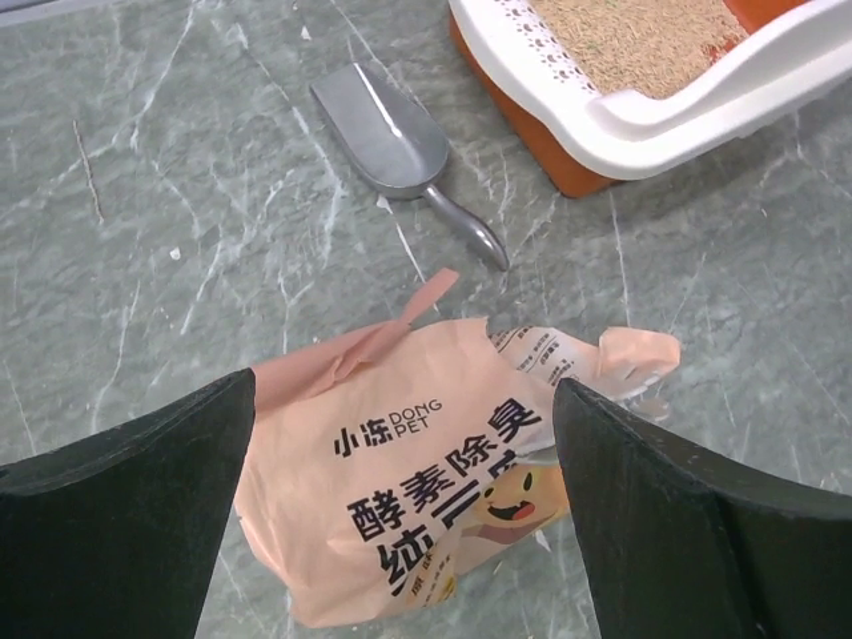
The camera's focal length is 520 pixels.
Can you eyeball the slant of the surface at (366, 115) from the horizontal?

about 18 degrees

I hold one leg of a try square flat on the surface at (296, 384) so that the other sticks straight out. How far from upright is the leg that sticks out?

about 37 degrees

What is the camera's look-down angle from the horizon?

about 71 degrees

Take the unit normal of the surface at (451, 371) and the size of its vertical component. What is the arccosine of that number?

about 18 degrees

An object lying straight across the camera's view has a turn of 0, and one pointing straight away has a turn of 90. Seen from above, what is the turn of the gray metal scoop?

about 58 degrees

